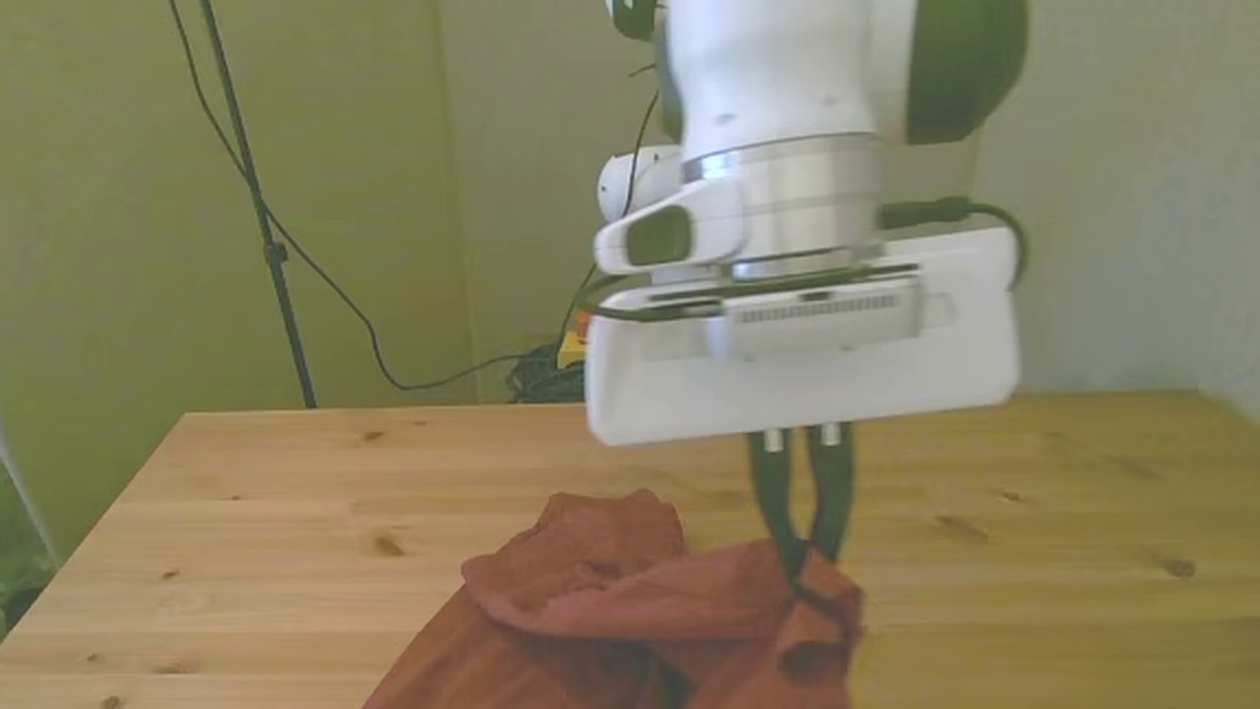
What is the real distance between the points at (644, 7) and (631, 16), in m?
0.016
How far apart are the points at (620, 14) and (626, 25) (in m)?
0.013
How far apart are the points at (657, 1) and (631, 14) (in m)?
0.026
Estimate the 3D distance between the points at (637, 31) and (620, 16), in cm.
2.3
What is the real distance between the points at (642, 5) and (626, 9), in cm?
1.6
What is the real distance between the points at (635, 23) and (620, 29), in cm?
2.1
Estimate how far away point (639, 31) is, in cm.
78.4
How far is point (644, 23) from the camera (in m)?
0.771
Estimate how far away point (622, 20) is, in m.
0.775
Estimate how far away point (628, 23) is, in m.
0.775
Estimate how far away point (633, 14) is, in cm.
76.4
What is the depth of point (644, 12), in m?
0.761
